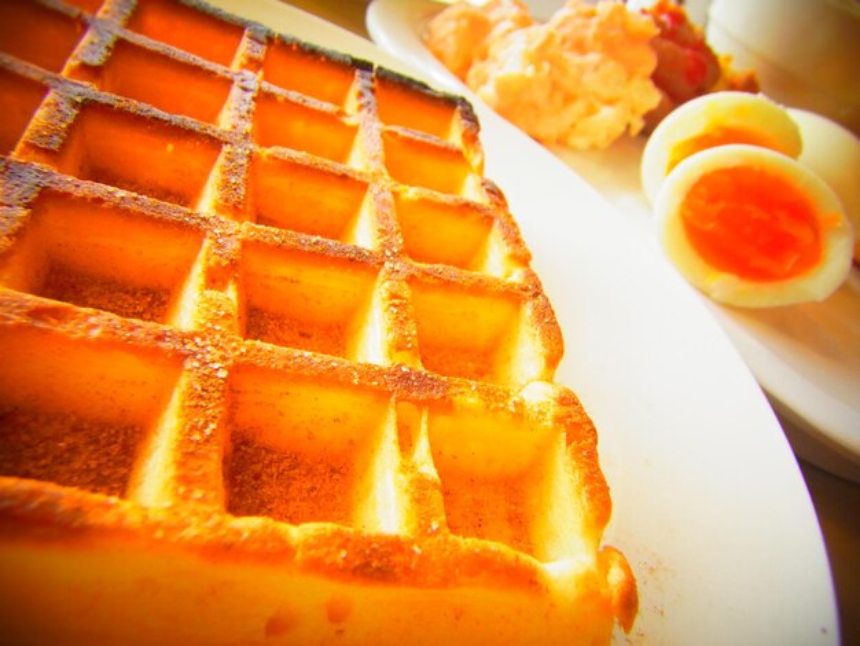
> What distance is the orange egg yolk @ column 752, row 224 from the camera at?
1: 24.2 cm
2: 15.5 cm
2: 15.5 cm
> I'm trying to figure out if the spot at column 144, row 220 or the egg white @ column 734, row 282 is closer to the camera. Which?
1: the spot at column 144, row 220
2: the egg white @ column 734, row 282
1: the spot at column 144, row 220
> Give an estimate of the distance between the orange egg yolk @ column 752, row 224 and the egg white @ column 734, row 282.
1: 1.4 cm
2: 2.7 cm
1: 1.4 cm
